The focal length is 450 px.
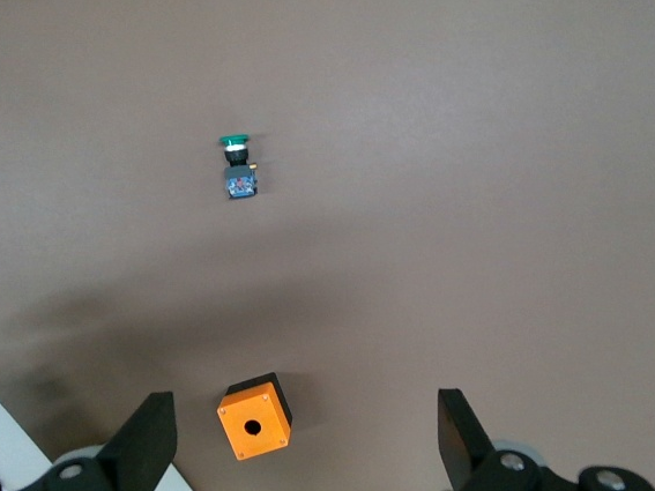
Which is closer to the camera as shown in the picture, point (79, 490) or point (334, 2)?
point (79, 490)

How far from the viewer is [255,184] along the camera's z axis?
57.5 centimetres

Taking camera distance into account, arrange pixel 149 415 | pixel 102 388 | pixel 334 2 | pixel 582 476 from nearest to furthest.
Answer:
pixel 582 476 → pixel 149 415 → pixel 334 2 → pixel 102 388

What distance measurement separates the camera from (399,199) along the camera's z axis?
58.8 cm

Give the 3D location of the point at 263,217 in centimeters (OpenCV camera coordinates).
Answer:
(-8.4, -3.7, 59.9)

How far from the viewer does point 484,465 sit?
4.19 inches

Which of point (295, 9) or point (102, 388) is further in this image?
point (102, 388)

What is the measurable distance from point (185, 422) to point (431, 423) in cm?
35.7

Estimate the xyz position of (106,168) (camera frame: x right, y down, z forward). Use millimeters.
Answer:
(-291, -103, 592)

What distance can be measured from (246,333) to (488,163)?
0.40 meters

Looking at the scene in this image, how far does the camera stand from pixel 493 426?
644 mm

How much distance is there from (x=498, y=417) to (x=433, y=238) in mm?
281

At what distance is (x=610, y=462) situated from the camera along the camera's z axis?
2.128 feet

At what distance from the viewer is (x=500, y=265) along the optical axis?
60.0 centimetres

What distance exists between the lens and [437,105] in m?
0.56

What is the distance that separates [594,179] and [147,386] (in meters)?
0.68

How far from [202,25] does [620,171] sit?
0.57 metres

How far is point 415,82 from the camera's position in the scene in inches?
22.04

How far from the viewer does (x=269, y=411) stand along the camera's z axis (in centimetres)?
58.2

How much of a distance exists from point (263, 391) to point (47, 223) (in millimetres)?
369

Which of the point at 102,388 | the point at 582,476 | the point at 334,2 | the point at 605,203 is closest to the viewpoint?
the point at 582,476

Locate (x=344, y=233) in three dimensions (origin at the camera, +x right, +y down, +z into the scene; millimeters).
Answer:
(23, -16, 599)
